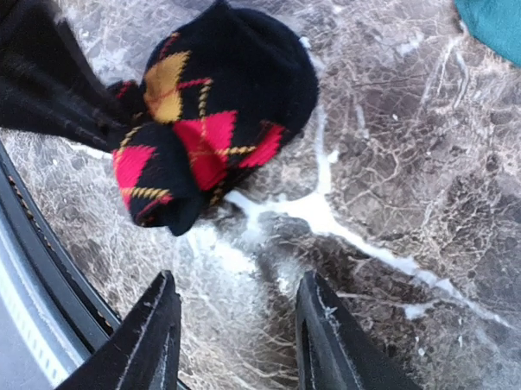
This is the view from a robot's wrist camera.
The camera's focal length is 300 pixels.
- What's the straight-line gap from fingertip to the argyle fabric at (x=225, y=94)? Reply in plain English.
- approx 7.5 centimeters
